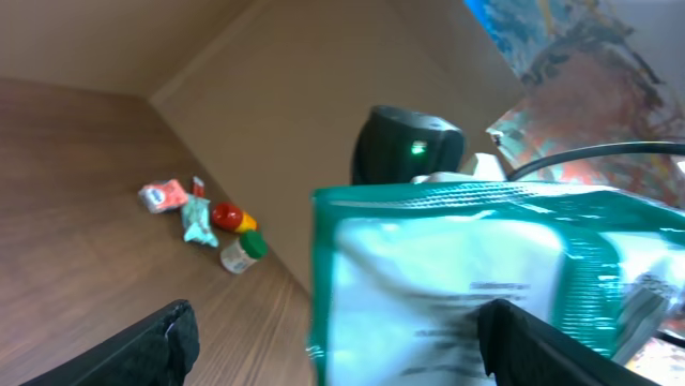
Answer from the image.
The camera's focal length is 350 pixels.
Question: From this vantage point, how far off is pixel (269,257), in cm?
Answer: 94.8 cm

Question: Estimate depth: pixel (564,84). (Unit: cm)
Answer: 261.5 cm

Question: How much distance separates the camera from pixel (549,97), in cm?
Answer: 264.1 cm

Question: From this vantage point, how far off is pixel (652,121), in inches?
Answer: 103.3 in

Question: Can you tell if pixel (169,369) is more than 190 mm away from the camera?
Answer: No

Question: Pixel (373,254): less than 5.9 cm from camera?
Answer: No

